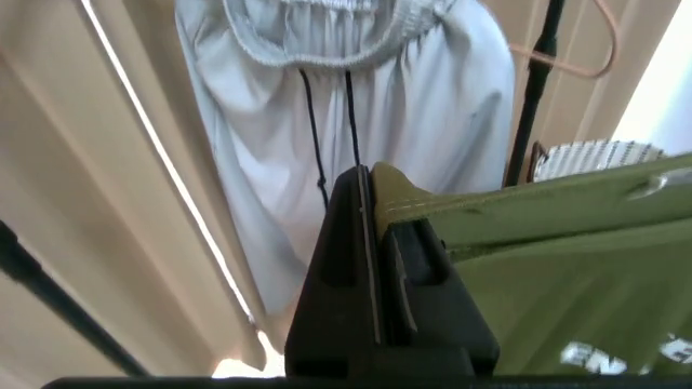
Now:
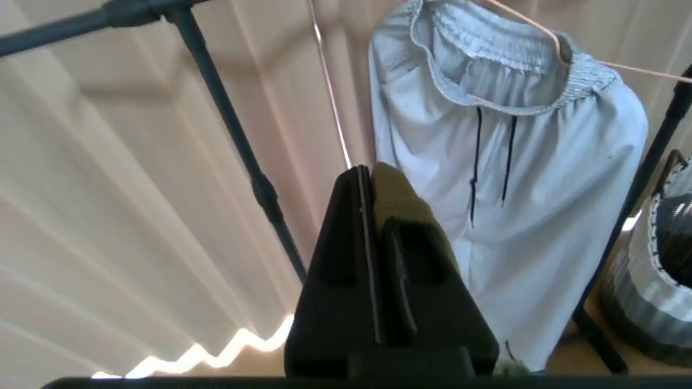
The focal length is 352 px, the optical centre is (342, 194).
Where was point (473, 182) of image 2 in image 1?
[321, 183]
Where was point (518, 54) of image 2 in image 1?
out of view
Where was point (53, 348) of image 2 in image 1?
out of view
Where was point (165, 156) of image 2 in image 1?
out of view
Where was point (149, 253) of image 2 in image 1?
out of view
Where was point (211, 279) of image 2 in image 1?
out of view
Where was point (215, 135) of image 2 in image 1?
out of view
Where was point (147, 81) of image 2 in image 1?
out of view
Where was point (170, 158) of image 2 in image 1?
out of view
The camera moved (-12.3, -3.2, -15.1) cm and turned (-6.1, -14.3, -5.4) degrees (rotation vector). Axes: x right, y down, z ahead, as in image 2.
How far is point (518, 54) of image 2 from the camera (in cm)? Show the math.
In image 1: out of view, so can't triangulate
Depth by eye ≈ 36.3 cm
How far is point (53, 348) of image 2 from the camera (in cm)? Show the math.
In image 1: out of view, so can't triangulate
Depth by eye ≈ 96.8 cm
